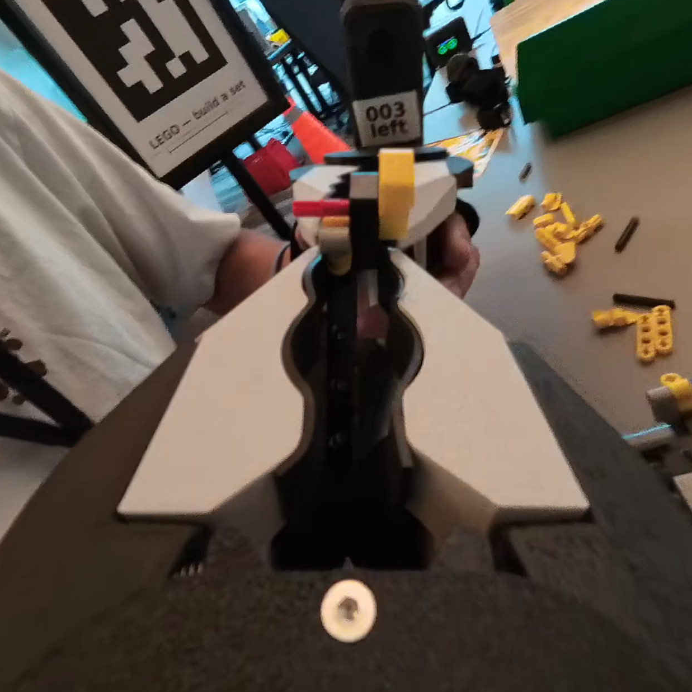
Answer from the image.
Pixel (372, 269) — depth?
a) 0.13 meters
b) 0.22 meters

a

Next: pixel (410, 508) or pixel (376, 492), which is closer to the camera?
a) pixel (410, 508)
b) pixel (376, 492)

a

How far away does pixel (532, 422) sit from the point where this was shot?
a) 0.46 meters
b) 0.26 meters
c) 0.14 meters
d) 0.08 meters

d

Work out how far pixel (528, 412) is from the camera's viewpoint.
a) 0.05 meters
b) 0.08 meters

b

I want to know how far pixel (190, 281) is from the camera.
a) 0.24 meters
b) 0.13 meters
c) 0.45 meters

c

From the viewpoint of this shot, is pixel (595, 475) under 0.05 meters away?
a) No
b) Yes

a

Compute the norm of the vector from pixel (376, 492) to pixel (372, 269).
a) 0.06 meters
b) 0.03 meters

a

